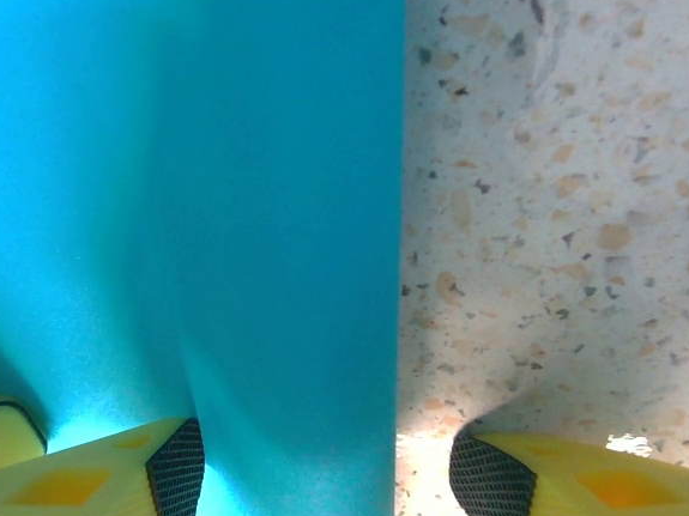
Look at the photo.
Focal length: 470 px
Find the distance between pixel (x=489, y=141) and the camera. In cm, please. 6.3 centimetres
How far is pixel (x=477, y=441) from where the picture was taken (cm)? 8.3 centimetres
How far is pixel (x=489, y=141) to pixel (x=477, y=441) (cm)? 5.2 centimetres
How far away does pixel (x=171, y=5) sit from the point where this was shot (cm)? 6.1 centimetres
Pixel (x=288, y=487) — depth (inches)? 3.7 inches
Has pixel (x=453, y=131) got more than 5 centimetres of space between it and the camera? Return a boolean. true
